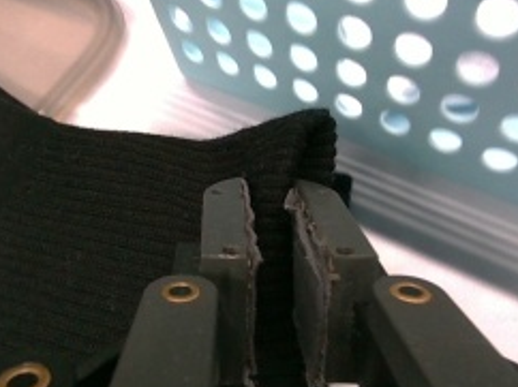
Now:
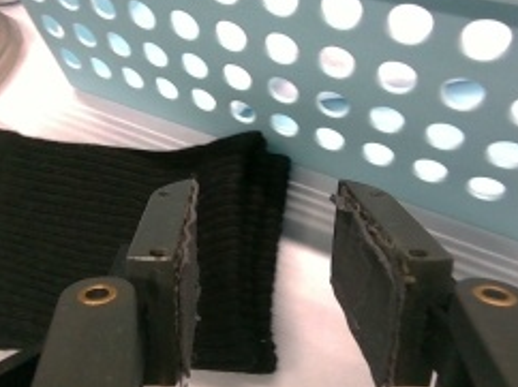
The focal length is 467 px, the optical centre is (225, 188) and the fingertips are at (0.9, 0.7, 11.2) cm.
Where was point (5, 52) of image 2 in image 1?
[110, 35]
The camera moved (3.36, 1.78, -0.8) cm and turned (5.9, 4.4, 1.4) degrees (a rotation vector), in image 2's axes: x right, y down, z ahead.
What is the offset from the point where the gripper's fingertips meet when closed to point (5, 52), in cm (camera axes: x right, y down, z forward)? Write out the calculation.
In image 1: (110, 35)
Lens distortion: small
Without the rotation = (110, 35) rotated by (-5.9, -4.4, -1.4) degrees = (72, 87)
Parallax in x = 72 - 5 = 67 px
Pixels from centre = 72 - 225 = -153 px
Depth = (focal length · move right - pixels from centre · move ahead) / parallax = (467 · 3.36 - (-153) · (-0.8)) / 67 = (1569.12 - 122.4) / 67 = 1446.72 / 67 = 21.6 cm
Right of the camera = (x - centre x) · depth / focal length = (5 - 225) · 21.6 / 467 = -10.2 cm
Down from the camera = (y - centre y) · depth / focal length = (52 - 188) · 21.6 / 467 = -6.3 cm
From the fingertips = (right, down, depth) - fingertips = (-10.2, -6.3, 21.6) - (0.9, 0.7, 11.2) = (-11.1, -7.0, 10.4) cm
Between the fingers? no
